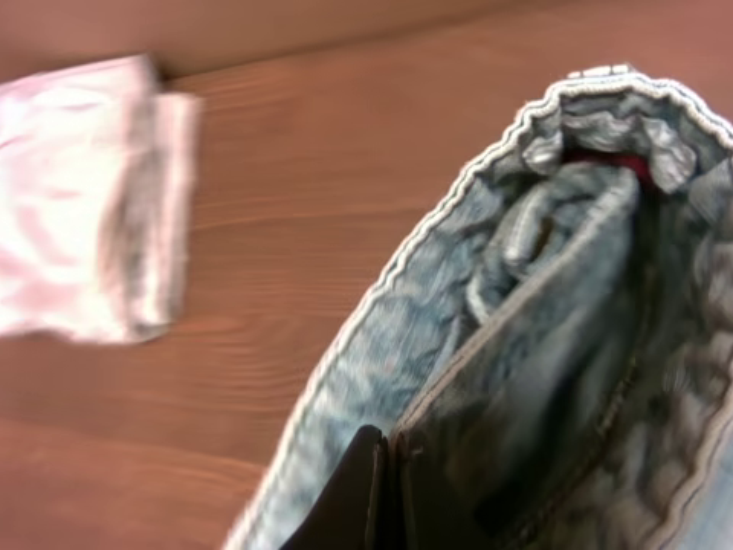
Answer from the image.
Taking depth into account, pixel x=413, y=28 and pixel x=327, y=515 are 44.7 cm apart.
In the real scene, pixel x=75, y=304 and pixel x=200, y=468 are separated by 19.0 cm, point to point.
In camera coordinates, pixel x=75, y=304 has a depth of 47.1 cm.
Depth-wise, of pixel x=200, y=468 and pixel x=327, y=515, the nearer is pixel x=327, y=515.
